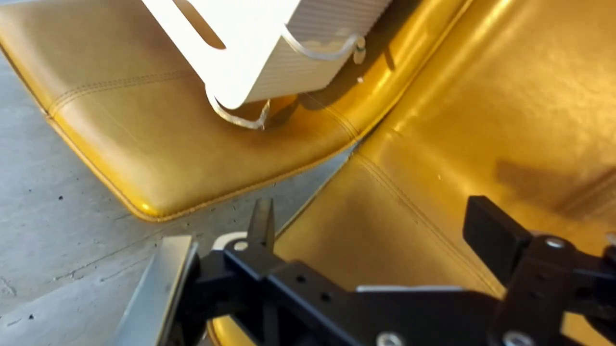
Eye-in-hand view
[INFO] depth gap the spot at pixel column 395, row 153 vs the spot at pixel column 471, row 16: 7.2 cm.
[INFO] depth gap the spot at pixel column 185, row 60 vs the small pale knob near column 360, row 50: 6.0 cm.
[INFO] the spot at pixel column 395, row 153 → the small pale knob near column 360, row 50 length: 12.8 cm.
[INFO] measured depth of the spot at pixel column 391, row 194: 41.7 cm.
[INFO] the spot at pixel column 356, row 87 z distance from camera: 42.8 cm.
